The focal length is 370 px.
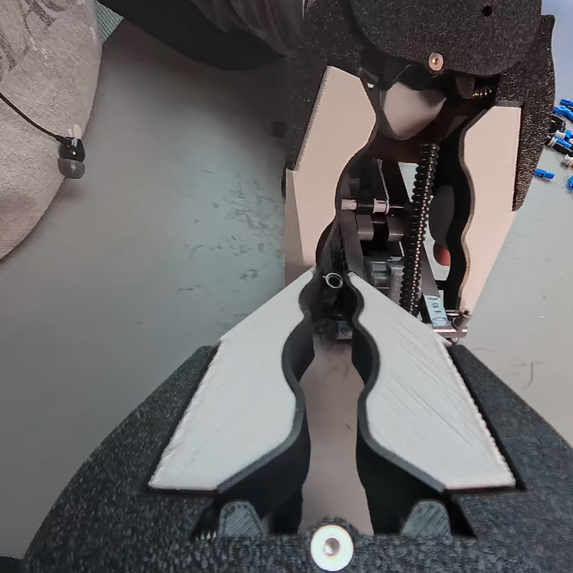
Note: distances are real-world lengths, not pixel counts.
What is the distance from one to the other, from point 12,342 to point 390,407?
0.620ft

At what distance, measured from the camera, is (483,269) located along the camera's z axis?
0.153 m

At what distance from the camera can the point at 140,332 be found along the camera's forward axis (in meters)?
0.196

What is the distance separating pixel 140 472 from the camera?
0.067 m

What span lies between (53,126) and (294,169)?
161 millimetres

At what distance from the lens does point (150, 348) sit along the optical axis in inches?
7.53

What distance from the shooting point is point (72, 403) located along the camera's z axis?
0.578ft

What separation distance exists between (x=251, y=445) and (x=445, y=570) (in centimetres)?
3.8

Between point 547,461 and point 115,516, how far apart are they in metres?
0.075

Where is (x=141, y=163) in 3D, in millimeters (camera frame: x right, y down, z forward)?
(-89, -77, 256)

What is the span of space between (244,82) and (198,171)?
0.340 feet

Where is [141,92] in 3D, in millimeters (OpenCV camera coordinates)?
(-101, -138, 293)

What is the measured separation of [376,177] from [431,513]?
0.172 metres

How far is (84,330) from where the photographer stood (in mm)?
195

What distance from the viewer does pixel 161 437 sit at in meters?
0.074

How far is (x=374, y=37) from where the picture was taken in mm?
137

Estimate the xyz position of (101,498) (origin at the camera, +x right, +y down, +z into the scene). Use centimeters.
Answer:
(-3.0, 3.6, 6.4)

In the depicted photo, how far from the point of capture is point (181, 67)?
12.29 inches
